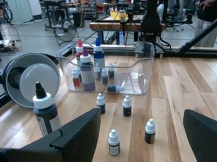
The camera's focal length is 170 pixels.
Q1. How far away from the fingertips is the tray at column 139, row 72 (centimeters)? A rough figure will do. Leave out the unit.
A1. 30

